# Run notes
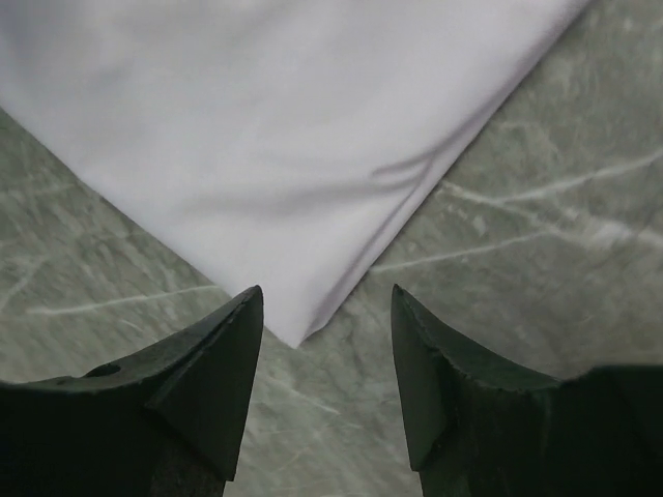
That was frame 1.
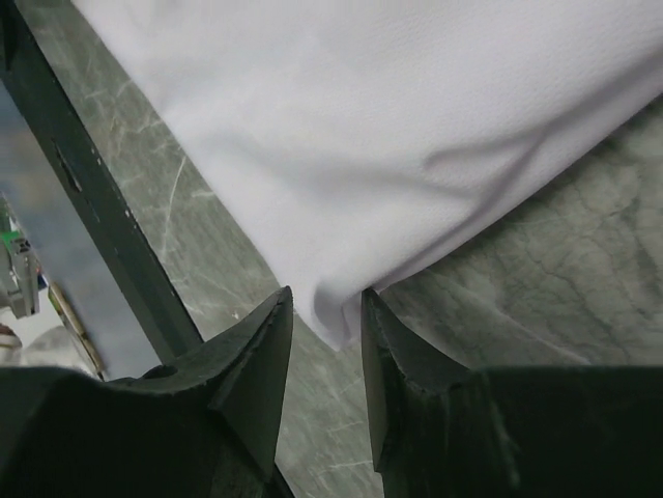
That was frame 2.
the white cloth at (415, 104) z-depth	108 millimeters
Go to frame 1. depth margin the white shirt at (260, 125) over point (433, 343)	105 millimeters
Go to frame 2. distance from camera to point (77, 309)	628 millimeters
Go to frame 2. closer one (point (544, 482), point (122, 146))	point (544, 482)
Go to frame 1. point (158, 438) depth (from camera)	65 millimeters
